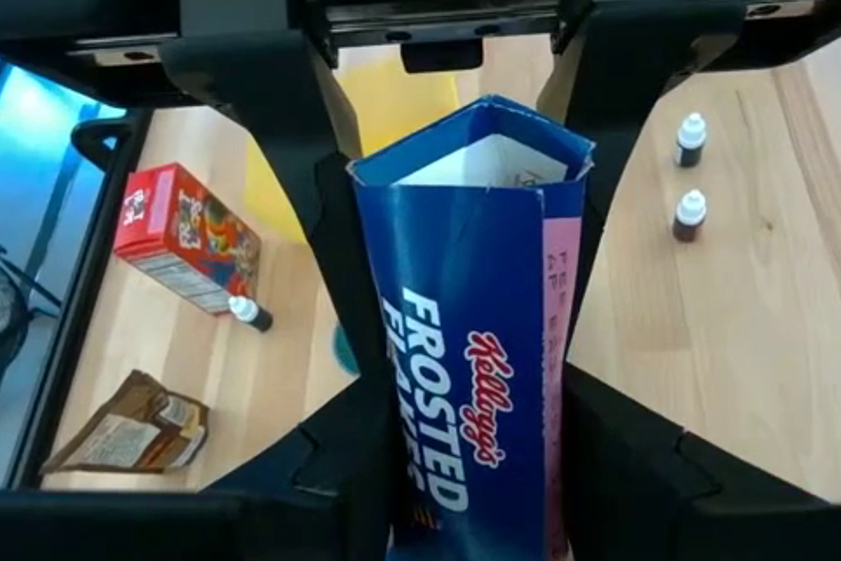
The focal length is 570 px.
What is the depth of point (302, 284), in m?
0.488
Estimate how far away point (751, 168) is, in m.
0.416
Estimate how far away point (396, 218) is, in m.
0.070
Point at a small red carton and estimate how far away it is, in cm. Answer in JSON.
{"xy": [187, 241], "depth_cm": 41.5}
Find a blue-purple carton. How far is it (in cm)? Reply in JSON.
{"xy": [472, 190], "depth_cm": 6.5}
